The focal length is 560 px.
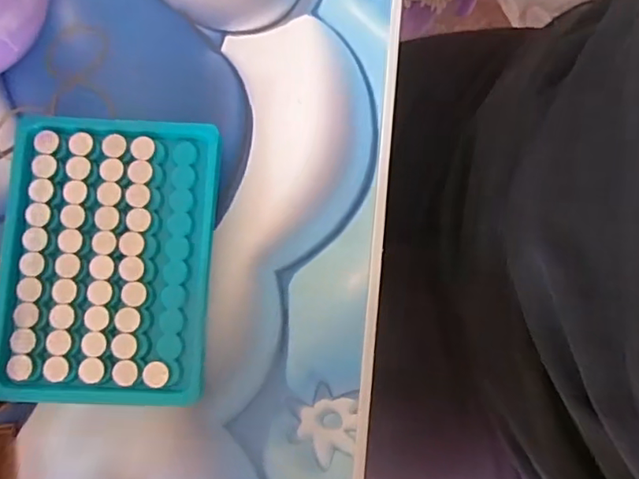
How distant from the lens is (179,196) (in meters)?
0.270

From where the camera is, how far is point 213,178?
275 millimetres

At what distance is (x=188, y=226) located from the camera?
270mm

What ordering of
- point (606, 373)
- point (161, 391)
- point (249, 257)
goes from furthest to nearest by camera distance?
1. point (249, 257)
2. point (161, 391)
3. point (606, 373)

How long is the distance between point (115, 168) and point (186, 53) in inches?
3.07

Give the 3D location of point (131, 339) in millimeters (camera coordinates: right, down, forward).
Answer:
(-85, 46, 255)

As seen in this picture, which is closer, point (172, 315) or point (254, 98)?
point (172, 315)

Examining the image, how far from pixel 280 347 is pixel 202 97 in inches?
5.44

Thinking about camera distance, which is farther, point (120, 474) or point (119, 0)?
point (119, 0)

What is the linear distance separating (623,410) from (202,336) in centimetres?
18.1

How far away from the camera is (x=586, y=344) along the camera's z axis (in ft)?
0.744

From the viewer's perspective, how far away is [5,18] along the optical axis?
238mm

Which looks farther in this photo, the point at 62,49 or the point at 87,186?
the point at 62,49

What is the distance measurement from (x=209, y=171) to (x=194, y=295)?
60 mm

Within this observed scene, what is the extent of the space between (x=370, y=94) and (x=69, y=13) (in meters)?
0.165

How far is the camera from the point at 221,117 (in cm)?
29.8

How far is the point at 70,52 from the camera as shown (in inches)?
11.83

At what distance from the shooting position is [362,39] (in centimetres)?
30.4

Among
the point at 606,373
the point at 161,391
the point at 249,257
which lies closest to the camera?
the point at 606,373

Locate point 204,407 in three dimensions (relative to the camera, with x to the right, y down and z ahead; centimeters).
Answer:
(-5.5, 8.1, 27.1)

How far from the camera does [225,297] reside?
0.282 metres

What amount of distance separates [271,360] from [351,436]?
0.176 ft

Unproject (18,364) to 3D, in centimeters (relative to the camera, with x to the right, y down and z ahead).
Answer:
(-13.3, 5.5, 25.1)
